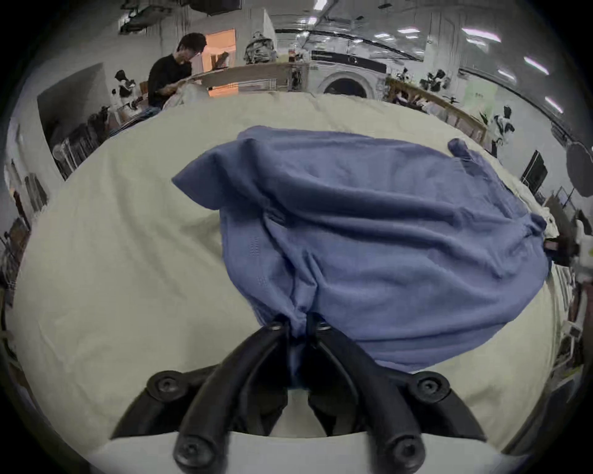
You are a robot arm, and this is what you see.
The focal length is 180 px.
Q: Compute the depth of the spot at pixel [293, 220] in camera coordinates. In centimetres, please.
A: 14.6
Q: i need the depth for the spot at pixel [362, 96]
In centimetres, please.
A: 101.4
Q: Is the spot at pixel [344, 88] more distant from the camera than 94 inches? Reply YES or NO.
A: NO
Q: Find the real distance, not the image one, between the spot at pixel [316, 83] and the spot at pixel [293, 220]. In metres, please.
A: 1.361
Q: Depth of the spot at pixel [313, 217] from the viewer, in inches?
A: 5.6
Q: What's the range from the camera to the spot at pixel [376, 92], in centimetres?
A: 95.8
